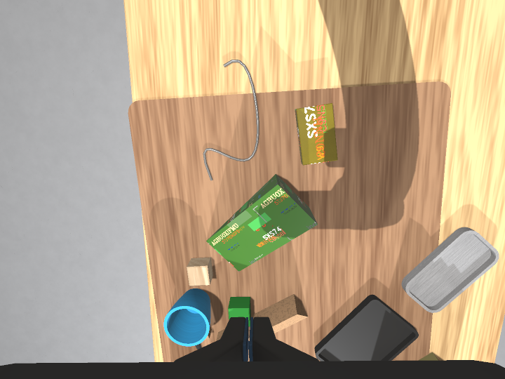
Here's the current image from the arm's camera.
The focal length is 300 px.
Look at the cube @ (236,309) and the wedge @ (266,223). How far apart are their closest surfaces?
4.2 centimetres
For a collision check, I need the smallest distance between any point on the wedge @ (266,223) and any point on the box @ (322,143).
3.5 centimetres
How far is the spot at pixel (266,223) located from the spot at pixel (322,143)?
12.6 centimetres
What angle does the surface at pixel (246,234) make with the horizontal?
27 deg
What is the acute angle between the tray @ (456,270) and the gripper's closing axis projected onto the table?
48 deg
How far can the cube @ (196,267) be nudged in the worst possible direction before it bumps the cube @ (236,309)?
4.4 centimetres
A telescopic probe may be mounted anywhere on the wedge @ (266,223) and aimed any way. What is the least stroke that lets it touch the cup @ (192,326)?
6.1 centimetres
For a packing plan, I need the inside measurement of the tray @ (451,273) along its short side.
6.0 centimetres
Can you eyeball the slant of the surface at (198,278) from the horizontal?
0 deg
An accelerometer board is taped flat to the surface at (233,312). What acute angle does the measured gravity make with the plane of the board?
89 deg
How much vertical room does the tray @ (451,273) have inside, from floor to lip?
0.9 centimetres
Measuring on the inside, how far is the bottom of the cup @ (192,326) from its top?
5.6 centimetres
